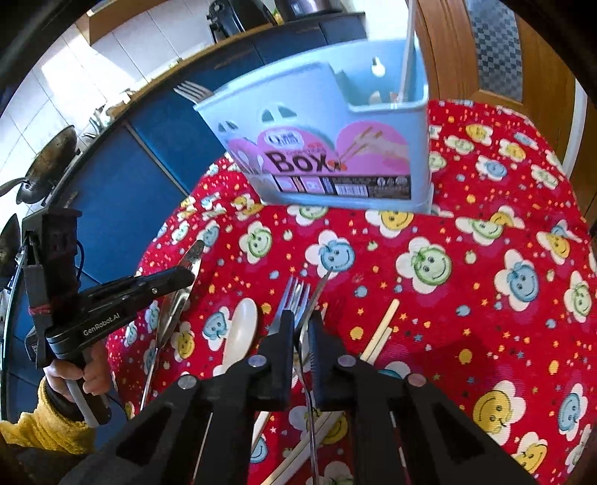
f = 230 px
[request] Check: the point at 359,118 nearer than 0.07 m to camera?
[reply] No
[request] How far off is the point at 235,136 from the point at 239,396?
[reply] 0.191 m
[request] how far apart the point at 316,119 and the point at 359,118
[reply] 0.028 m
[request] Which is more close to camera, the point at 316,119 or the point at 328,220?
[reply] The point at 316,119
